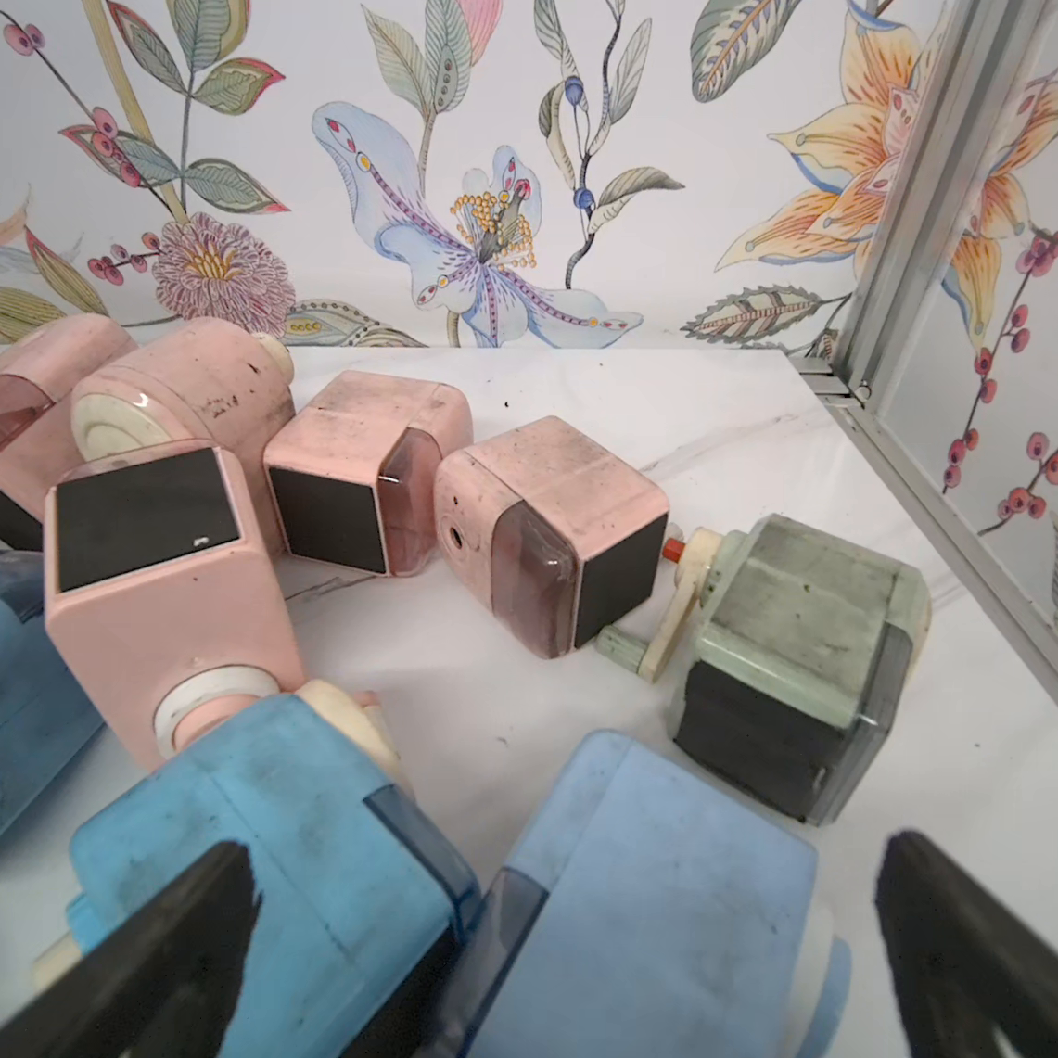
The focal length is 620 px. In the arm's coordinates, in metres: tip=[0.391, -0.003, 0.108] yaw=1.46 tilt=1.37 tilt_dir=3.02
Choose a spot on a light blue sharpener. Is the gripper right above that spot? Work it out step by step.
Light blue sharpener: at (640, 925)
Where the gripper would land: (549, 989)
Gap right in the picture ≈ 0.018 m
Gap up in the picture ≈ 0.010 m
Picture right, in the arm's axes = (cos(yaw), sin(yaw)) = (cos(1.46), sin(1.46)) = (0.111, 0.994)
Picture up, in the arm's axes = (-sin(yaw), cos(yaw)) = (-0.994, 0.111)
Move = gap right × picture right + gap up × picture up = 0.018 × (0.111, 0.994) + 0.010 × (-0.994, 0.111) = (-0.008, 0.019) m
New position = tip + move = (0.391, -0.003) + (-0.008, 0.019) = (0.383, 0.016) m
Length of the move = √((-0.008)² + 0.019²) = 0.021 m
Lined up (within 0.02 m)? 0.021 ≥ 0.02, so no
